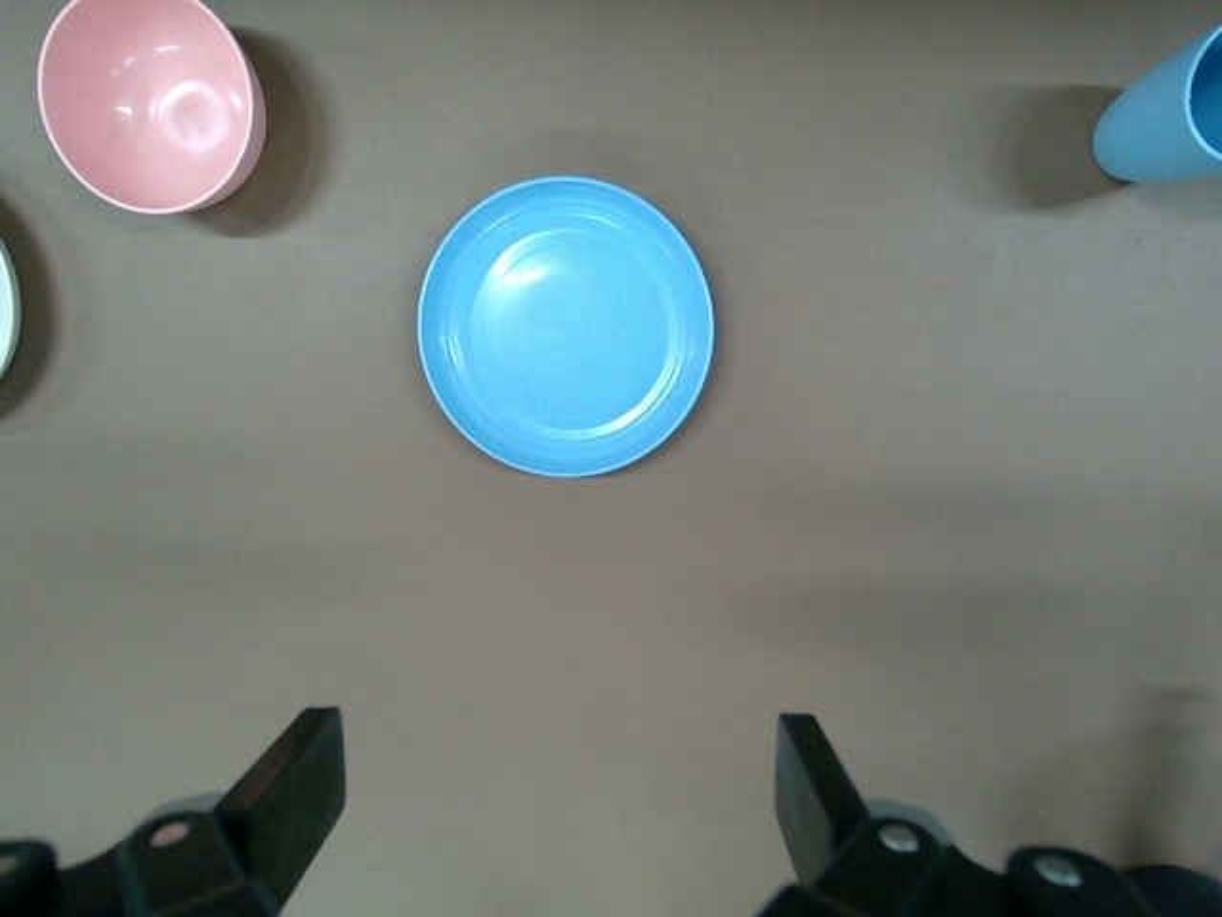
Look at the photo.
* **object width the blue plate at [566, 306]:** 20.0 centimetres.
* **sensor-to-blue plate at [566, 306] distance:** 51.1 centimetres.
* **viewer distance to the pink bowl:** 49.1 centimetres.
